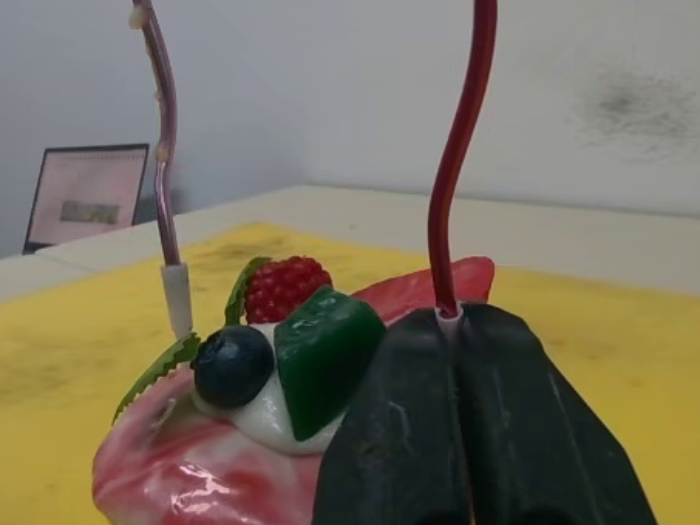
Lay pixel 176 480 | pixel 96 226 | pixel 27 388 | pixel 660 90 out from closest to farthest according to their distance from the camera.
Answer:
pixel 176 480
pixel 27 388
pixel 660 90
pixel 96 226

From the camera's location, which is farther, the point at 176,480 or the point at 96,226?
the point at 96,226

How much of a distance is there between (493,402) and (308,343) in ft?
0.151

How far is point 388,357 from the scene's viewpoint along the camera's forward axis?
82 millimetres

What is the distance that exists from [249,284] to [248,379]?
0.028 m

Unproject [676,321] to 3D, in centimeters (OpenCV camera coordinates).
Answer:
(17.5, 3.2, 30.9)

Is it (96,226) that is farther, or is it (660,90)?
(96,226)

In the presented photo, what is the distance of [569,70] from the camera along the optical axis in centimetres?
61.0

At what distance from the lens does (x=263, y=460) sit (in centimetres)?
10.7

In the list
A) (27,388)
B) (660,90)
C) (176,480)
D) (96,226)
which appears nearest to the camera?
(176,480)

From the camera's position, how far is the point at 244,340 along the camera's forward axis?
0.373 ft

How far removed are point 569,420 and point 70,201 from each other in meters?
1.241

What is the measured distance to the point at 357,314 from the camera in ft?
0.358

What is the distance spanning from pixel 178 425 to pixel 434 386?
64 mm

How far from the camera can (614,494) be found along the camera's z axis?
5.9 centimetres

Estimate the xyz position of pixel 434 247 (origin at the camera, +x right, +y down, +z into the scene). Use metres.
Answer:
(0.014, -0.002, 0.102)

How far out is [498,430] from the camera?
65mm

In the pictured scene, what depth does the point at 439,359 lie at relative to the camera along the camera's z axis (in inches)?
3.10

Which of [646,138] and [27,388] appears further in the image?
[646,138]

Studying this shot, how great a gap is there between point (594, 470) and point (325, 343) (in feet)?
0.183

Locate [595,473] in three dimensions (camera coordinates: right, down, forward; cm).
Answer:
(2.6, 2.2, 6.1)

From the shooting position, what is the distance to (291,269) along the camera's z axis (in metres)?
0.133

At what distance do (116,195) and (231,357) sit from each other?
41.72 inches
